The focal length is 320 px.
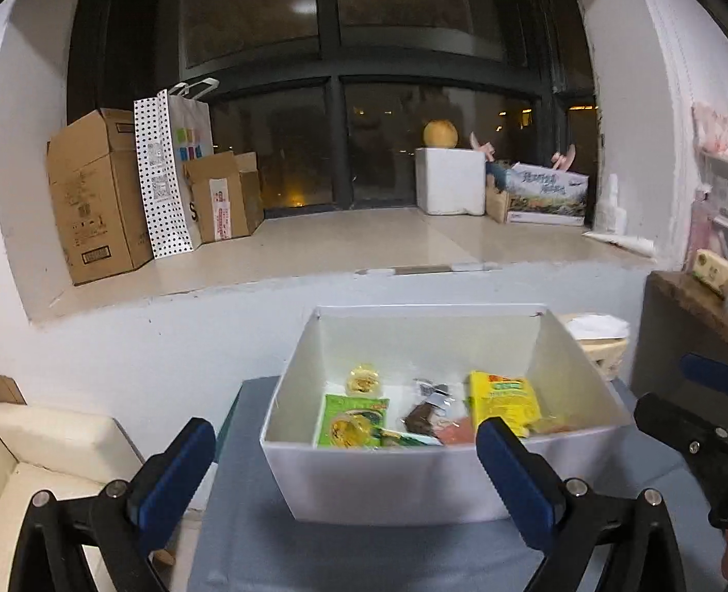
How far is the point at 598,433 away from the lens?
16.6 centimetres

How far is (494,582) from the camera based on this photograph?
0.162 meters

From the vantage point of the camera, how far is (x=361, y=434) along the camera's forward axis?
11.91 inches

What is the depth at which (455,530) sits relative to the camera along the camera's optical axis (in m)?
0.217

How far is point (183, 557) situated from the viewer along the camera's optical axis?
0.569 m

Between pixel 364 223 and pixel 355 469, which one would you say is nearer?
pixel 355 469

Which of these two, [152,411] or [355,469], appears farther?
[152,411]

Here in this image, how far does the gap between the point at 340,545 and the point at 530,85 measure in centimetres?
124.2

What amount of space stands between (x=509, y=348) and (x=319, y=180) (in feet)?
2.478

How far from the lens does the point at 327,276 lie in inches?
17.44

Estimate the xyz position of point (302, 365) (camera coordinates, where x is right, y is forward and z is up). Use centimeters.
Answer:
(-6.1, 30.5, -6.8)

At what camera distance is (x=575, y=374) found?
0.877 feet

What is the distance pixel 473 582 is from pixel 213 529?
0.796 feet

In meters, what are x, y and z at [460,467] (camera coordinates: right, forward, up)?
(0.066, 0.181, -0.111)

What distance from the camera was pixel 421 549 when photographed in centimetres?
20.3

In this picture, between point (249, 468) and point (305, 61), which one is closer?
point (249, 468)

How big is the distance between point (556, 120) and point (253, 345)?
3.741 feet

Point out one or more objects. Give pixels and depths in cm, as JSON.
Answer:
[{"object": "white box", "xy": [406, 487], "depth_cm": 19.3}]
